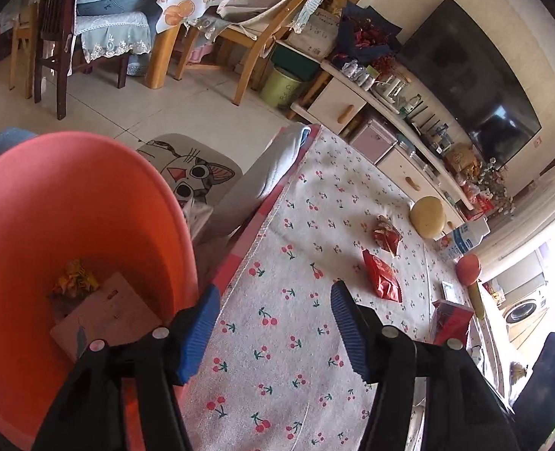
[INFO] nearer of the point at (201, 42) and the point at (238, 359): The point at (238, 359).
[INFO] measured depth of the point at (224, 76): 1339 millimeters.
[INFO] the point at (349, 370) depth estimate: 181 millimeters.
